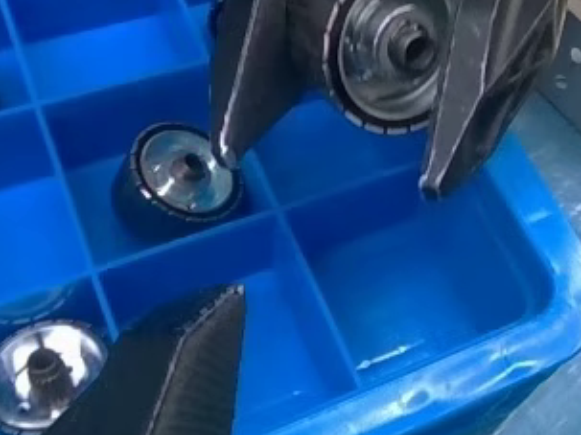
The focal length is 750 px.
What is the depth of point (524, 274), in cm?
19.9
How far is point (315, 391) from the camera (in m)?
0.21
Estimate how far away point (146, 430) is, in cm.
6.9
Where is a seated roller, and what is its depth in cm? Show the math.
Location: (175, 175)
Opposite edges: (133, 145), (205, 224)
Size in the image = √((205 − 133)² + (224 − 145)²) = 107 px
True size ≈ 3.1 cm
Depth = focal length × true size ÷ size in the image = 750 × 3.1 ÷ 107 = 21.7 cm
